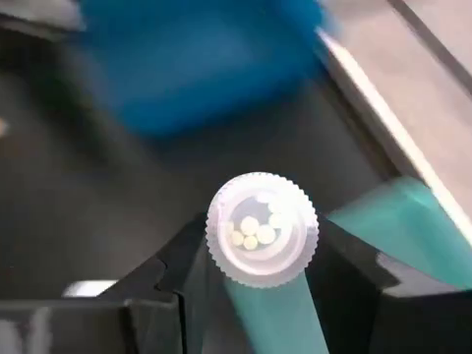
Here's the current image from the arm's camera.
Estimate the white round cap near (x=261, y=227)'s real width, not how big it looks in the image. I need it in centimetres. 3.2 cm
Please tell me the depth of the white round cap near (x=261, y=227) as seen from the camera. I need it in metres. 0.094 m
